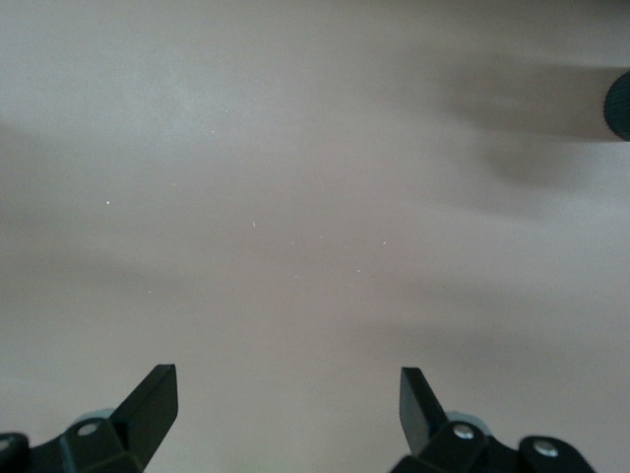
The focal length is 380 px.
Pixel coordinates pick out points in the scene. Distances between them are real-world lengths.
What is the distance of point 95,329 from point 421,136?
1.895ft

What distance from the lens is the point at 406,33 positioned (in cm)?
50.9

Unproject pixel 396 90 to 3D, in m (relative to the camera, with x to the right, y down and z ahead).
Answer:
(0.108, -0.203, 0.521)

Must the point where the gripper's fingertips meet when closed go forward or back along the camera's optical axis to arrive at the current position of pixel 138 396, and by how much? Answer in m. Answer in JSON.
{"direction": "back", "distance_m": 0.040}

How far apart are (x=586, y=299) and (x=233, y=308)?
0.525 meters

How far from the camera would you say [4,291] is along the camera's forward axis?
1.953ft

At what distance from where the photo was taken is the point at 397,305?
0.570 meters

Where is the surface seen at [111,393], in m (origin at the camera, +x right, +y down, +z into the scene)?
(-0.336, 0.254, 0.617)

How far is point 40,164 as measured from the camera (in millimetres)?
560

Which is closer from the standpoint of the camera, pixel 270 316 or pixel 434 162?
pixel 434 162

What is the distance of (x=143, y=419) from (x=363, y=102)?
48.8 centimetres

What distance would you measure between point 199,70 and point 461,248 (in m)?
0.450

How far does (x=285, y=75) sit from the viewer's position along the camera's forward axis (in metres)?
0.524

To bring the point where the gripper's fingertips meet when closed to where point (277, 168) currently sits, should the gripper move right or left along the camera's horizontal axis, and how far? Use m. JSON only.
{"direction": "left", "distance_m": 0.047}

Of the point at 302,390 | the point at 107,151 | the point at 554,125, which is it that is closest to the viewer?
the point at 554,125

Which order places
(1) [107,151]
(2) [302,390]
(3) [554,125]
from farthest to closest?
(2) [302,390] > (1) [107,151] > (3) [554,125]

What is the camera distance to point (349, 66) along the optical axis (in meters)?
0.519

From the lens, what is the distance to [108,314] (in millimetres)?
594

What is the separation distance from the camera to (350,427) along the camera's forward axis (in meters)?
0.607

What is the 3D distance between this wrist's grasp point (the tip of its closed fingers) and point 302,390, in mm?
473

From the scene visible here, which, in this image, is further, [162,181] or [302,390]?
[302,390]

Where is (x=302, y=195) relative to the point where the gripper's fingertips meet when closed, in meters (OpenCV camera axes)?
(-0.011, -0.121, 0.386)

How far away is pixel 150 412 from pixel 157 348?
1.730 feet

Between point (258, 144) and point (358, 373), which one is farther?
point (358, 373)

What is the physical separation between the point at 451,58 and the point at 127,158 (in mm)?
477

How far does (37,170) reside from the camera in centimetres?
56.2

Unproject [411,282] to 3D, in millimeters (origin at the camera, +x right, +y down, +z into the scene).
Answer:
(140, 65, 563)
